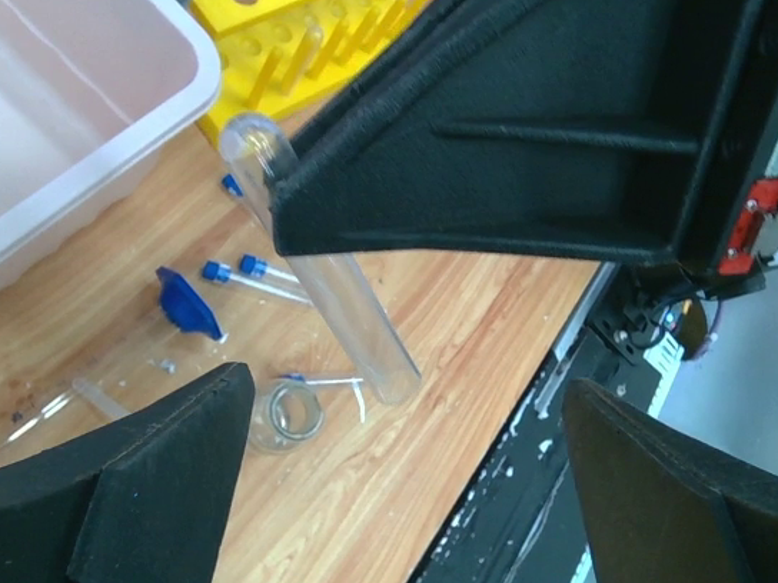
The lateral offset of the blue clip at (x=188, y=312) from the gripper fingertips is 5.3 inches left.
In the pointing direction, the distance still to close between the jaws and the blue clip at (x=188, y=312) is 6.1 inches.
